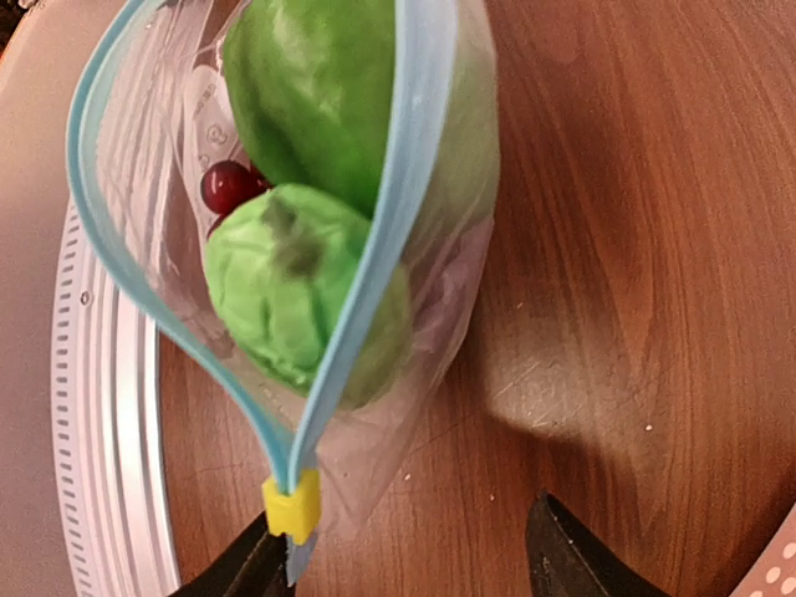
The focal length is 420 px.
Query: Is the bag at (x=151, y=118) closer to the image's right edge than to its left edge?
Result: No
Query: Going by the picture, should the bag at (x=151, y=118) be shifted right or left to make it more off-centre?
Result: Left
